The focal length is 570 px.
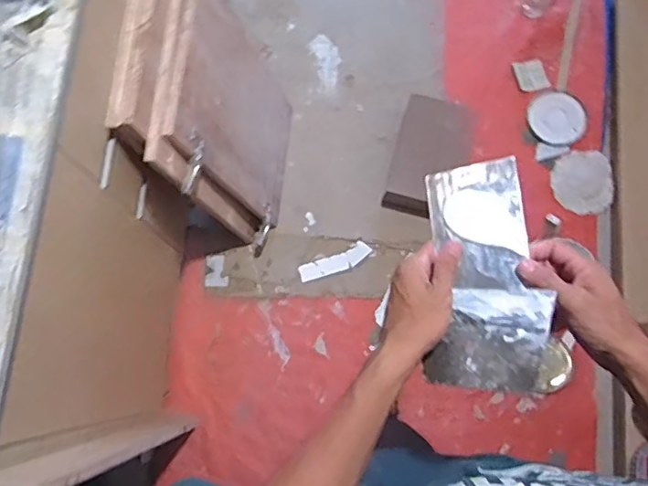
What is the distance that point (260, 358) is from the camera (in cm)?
148.2

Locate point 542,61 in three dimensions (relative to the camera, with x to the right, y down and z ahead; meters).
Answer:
(0.665, -0.552, 1.738)

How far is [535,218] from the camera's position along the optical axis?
1626 mm

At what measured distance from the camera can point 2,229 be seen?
677mm

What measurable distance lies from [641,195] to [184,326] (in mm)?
1282

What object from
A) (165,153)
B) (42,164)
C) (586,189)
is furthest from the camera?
(586,189)

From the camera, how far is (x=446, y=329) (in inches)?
21.78

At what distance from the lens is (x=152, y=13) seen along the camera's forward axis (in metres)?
0.979

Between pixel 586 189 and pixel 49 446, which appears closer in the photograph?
pixel 49 446

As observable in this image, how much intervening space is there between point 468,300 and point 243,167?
857mm

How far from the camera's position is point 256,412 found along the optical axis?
4.746 ft

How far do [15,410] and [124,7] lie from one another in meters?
0.650

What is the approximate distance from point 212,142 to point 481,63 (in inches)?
36.55

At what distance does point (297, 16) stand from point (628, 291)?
1232 mm

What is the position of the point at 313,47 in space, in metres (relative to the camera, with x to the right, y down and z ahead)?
(-0.031, -0.596, 1.736)

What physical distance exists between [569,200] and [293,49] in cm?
92.2

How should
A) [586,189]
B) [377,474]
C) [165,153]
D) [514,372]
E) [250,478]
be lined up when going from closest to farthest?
[514,372], [377,474], [165,153], [250,478], [586,189]

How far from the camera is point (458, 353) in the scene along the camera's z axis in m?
0.543

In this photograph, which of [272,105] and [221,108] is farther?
[272,105]

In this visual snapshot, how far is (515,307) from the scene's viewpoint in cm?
52.8

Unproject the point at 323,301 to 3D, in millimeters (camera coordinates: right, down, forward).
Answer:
(-3, 156, 1533)

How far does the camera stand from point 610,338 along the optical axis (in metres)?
0.515

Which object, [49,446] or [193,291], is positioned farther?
[193,291]
